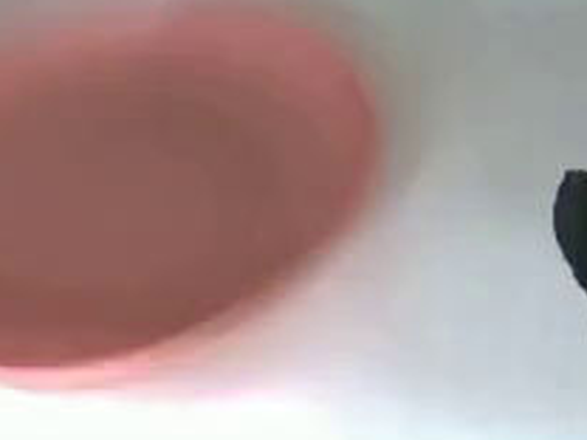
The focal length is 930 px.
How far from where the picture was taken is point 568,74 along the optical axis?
0.285 meters

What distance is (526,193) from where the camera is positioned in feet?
0.849

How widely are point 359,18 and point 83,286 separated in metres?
0.130

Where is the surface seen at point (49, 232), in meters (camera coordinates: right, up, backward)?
(-0.072, -0.004, -0.265)

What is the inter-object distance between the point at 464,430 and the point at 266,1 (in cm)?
16.8

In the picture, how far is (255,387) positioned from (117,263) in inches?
2.28

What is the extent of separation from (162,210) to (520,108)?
0.107 meters

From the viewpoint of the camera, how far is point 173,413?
0.733ft

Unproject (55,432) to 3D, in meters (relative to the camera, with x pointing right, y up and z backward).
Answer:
(-0.059, -0.053, -0.222)

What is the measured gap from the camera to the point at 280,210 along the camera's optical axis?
263 mm

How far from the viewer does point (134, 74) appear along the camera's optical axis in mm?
305

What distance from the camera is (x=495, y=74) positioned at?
288mm

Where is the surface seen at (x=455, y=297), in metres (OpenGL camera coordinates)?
(0.039, -0.019, -0.239)

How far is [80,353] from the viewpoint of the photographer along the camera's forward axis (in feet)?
0.775

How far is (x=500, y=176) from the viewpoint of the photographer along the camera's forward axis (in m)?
0.263

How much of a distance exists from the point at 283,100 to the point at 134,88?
51 millimetres

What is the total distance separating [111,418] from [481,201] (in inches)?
4.50

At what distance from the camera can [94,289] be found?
25.1 centimetres
